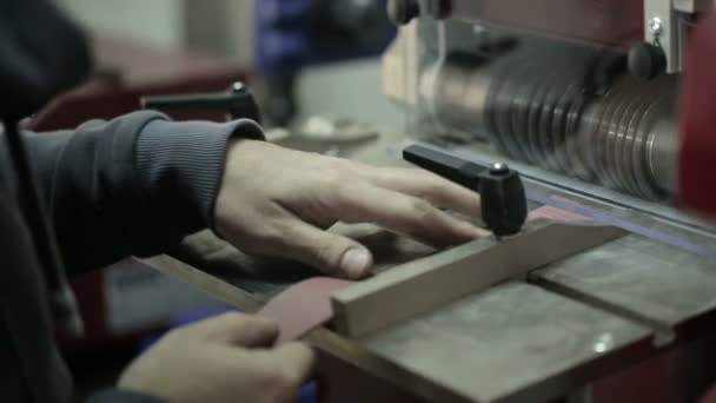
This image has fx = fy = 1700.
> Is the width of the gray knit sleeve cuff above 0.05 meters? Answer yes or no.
yes
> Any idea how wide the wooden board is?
approx. 0.03 meters
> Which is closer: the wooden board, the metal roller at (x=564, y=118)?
the wooden board
